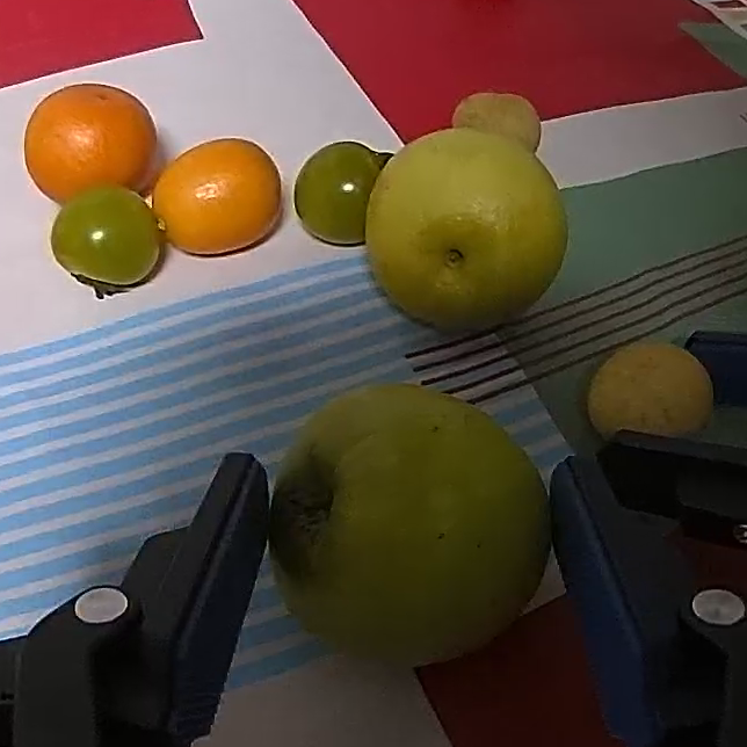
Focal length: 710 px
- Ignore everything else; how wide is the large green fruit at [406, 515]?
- 4.5 cm
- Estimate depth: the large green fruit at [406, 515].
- 9.9 cm
